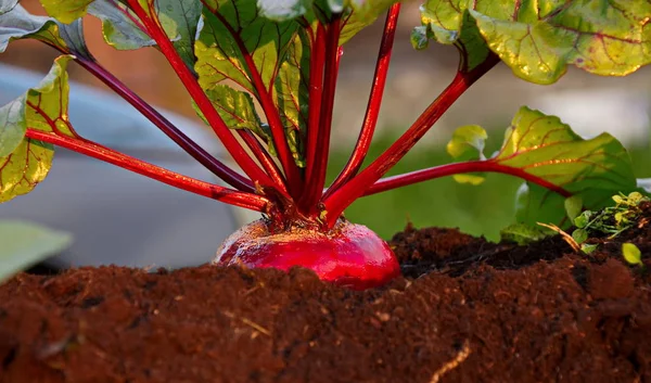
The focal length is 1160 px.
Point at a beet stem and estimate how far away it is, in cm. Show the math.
Location: (372, 103)
Endpoints: (327, 196), (398, 3)
Apparent span = √((398 − 327)² + (196 − 3)²) = 206 px
Actual span ≈ 9.0 cm
Depth = focal length × actual span ÷ apparent span = 1160 × 9.0 ÷ 206 = 50.7 cm
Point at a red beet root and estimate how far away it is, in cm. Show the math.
Location: (315, 253)
Endpoints: (224, 244), (397, 262)
Apparent span = √((397 − 224)² + (262 − 244)²) = 174 px
Actual span ≈ 7.0 cm
Depth = focal length × actual span ÷ apparent span = 1160 × 7.0 ÷ 174 = 46.7 cm
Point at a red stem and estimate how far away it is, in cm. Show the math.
Location: (153, 171)
Endpoints: (27, 130), (266, 206)
Apparent span = √((266 − 27)² + (206 − 130)²) = 251 px
Actual span ≈ 10.2 cm
Depth = focal length × actual span ÷ apparent span = 1160 × 10.2 ÷ 251 = 47.1 cm
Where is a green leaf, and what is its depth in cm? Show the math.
Location: (562, 166)
Endpoints: (501, 149), (635, 187)
Apparent span = √((635 − 501)² + (187 − 149)²) = 139 px
Actual span ≈ 6.4 cm
Depth = focal length × actual span ÷ apparent span = 1160 × 6.4 ÷ 139 = 53.4 cm
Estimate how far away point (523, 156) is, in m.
0.528
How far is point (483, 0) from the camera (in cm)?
48.5
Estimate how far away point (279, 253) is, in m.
0.459
